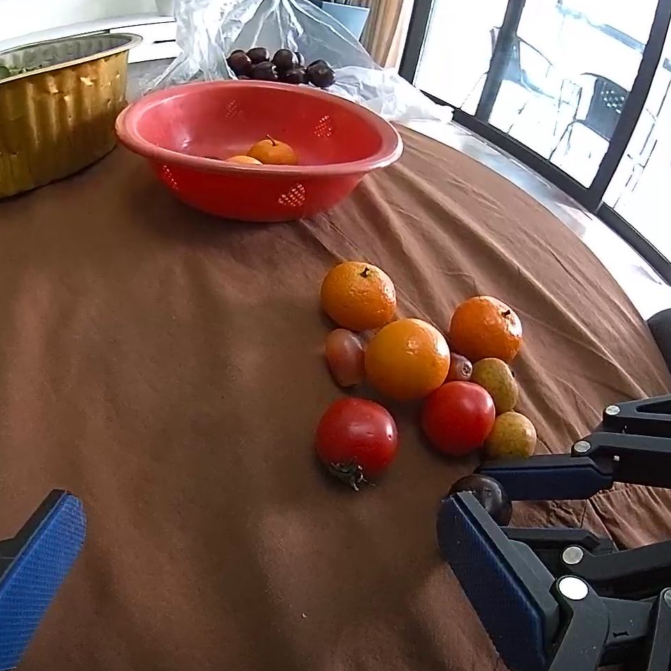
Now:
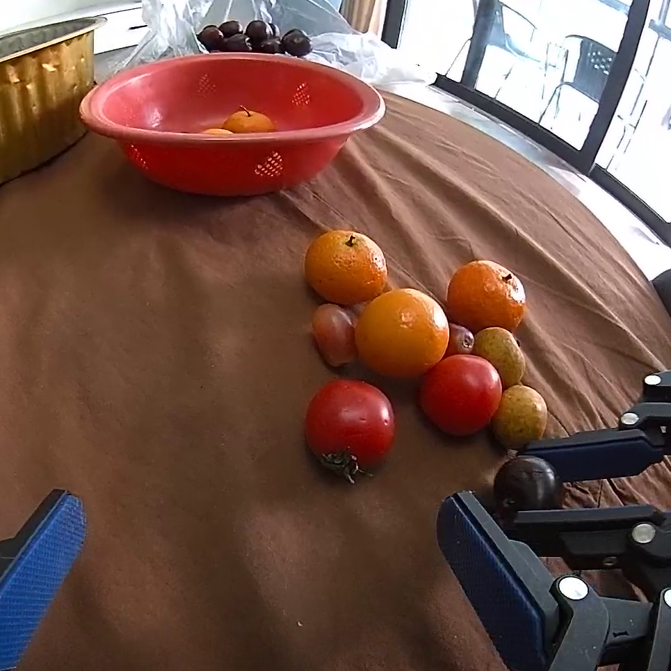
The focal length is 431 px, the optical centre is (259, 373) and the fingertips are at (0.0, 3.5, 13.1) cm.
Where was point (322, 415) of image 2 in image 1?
[332, 428]
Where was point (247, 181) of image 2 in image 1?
[270, 209]
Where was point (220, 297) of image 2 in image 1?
[241, 316]
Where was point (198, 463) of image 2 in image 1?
[216, 466]
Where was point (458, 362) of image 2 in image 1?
[457, 388]
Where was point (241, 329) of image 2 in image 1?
[260, 347]
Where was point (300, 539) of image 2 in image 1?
[307, 539]
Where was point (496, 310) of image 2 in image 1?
[494, 342]
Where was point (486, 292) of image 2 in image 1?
[486, 325]
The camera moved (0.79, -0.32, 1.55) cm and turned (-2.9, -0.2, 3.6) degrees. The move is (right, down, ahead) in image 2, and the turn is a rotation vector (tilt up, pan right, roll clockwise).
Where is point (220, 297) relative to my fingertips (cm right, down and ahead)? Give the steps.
In image 1: (241, 316)
Lens distortion: small
With the camera's turn undone = (241, 316) rotated by (2.9, 0.2, -3.6) degrees = (238, 295)
Parallax in x = 238 − 220 = 18 px
Pixels from centre = 238 − 259 = -21 px
Depth = (focal length × move right − pixels from centre × move ahead) ÷ parallax = (431 × 0.79 − (-21) × 1.55) ÷ 18 = (340.49 − (-32.55)) ÷ 18 = 373.04 ÷ 18 = 20.7 cm
Right of the camera = (x − centre x) × depth ÷ focal length = (220 − 259) × 20.7 ÷ 431 = -1.9 cm
Down from the camera = (y − centre y) × depth ÷ focal length = (297 − 373) × 20.7 ÷ 431 = -3.7 cm
Offset = (right, down, depth) − fingertips = (-1.9, -3.7, 20.7) − (0.0, 3.5, 13.1) = (-1.9, -7.2, 7.6) cm
Between the fingers? no
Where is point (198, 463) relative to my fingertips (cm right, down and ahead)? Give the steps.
In image 1: (216, 466)
Lens distortion: small
With the camera's turn undone = (216, 466) rotated by (2.9, 0.2, -3.6) degrees = (223, 446)
Parallax in x = 223 − 198 = 25 px
Pixels from centre = 223 − 259 = -36 px
Depth = (focal length × move right − pixels from centre × move ahead) ÷ parallax = (431 × 0.79 − (-36) × 1.55) ÷ 25 = (340.49 − (-55.8)) ÷ 25 = 396.29 ÷ 25 = 15.9 cm
Right of the camera = (x − centre x) × depth ÷ focal length = (198 − 259) × 15.9 ÷ 431 = -2.3 cm
Down from the camera = (y − centre y) × depth ÷ focal length = (463 − 373) × 15.9 ÷ 431 = 3.3 cm
Offset = (right, down, depth) − fingertips = (-2.3, 3.3, 15.9) − (0.0, 3.5, 13.1) = (-2.3, -0.2, 2.8) cm
Between the fingers? no
